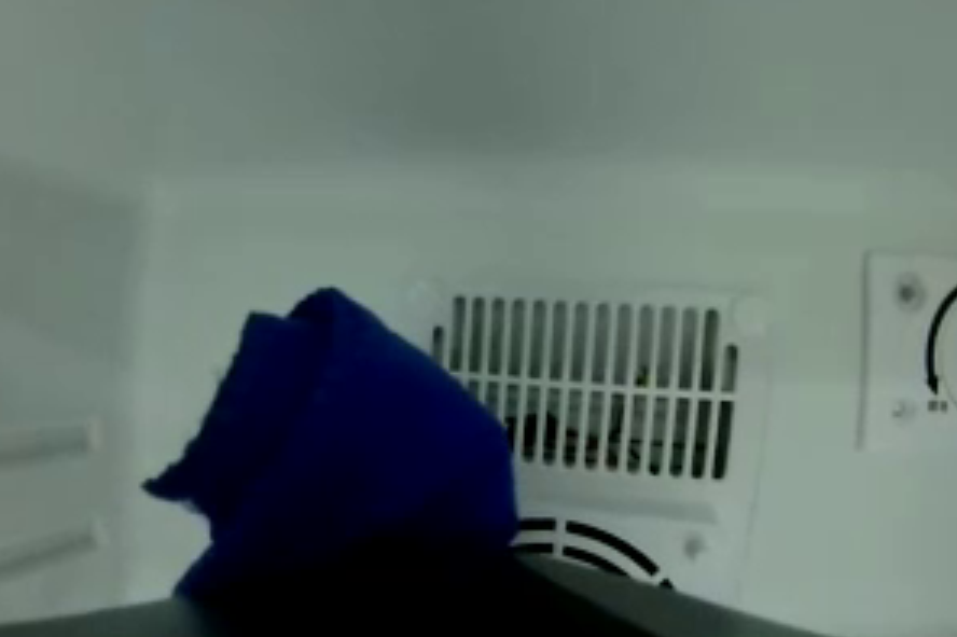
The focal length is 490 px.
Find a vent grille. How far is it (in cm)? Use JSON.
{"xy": [590, 383], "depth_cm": 13.0}
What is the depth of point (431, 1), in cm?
7.0
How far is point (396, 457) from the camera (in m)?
0.086
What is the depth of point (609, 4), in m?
0.067
